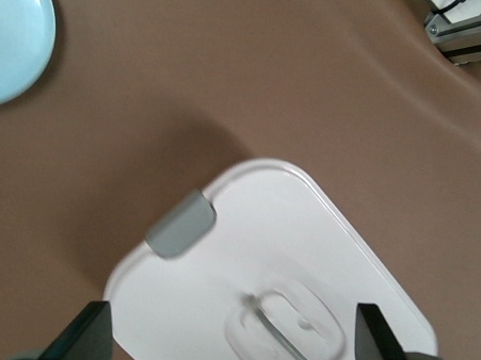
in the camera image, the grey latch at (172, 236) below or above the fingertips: Above.
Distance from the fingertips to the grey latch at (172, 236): 0.21 m.
